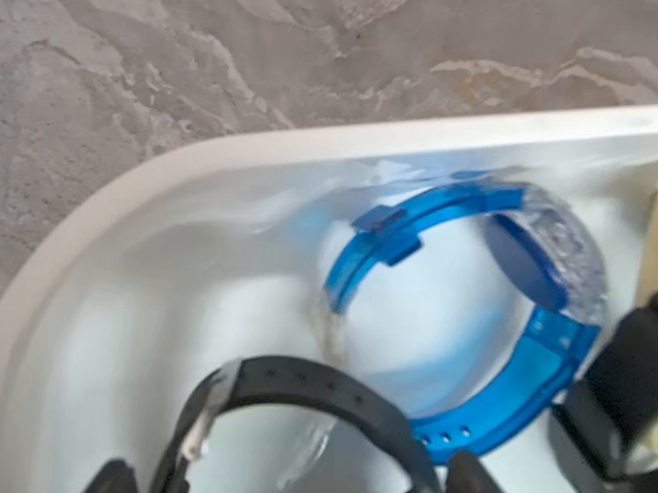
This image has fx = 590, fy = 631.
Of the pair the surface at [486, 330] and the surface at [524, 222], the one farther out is the surface at [486, 330].
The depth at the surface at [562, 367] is 0.161 meters.
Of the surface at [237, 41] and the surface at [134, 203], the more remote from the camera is the surface at [237, 41].
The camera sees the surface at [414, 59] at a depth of 0.177 meters.
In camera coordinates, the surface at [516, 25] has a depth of 0.188 meters.
